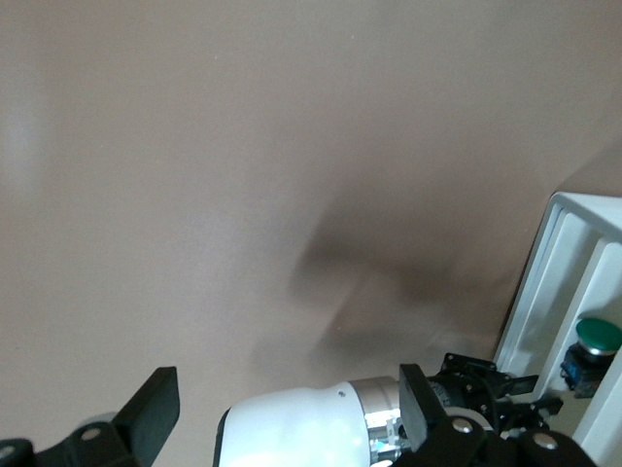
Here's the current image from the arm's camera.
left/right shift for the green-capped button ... 27 centimetres to the right
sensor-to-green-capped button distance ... 33 centimetres
